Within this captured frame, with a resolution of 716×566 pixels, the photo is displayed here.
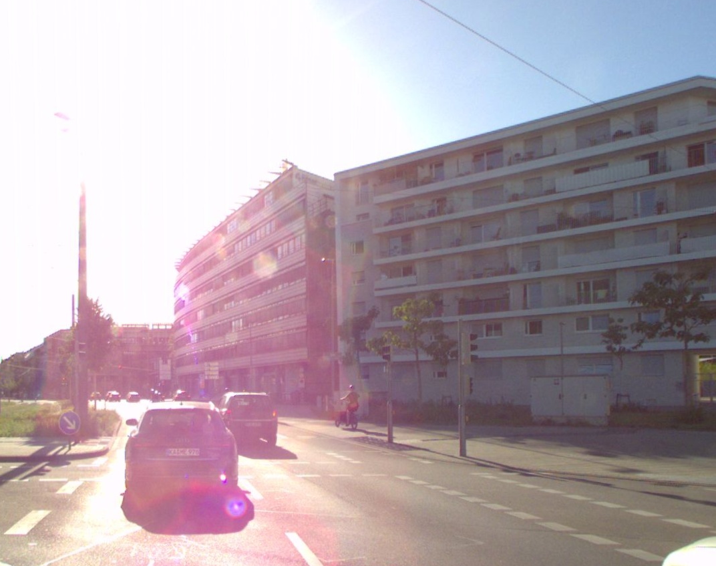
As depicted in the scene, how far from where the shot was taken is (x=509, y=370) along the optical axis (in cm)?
5452

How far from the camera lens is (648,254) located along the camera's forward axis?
166ft

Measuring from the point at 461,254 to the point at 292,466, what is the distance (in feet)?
142

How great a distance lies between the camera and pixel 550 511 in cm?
900

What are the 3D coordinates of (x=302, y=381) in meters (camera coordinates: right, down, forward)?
(-5.89, 9.85, 66.27)

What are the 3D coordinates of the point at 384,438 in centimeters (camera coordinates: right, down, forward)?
(85, 567, 2444)

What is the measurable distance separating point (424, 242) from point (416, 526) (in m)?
51.9

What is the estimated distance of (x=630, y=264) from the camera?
51110 mm

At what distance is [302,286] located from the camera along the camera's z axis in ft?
218

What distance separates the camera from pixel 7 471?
1197 cm

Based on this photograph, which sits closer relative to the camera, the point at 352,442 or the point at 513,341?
the point at 352,442

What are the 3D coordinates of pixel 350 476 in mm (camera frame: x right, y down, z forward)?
(-185, 3755, 12802)

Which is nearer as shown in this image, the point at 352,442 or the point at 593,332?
the point at 352,442

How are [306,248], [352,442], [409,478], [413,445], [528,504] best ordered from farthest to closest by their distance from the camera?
1. [306,248]
2. [352,442]
3. [413,445]
4. [409,478]
5. [528,504]

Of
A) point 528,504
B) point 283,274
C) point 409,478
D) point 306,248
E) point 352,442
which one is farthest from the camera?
point 283,274

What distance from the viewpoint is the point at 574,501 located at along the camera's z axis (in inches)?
402

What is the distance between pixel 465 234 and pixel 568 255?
26.2 ft

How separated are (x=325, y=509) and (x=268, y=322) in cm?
6579

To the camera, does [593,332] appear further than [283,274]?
No

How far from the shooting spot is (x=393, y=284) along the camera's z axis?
193 ft

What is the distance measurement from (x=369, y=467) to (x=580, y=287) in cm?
4169

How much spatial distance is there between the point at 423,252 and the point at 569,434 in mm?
35048

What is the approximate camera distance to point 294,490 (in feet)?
33.4
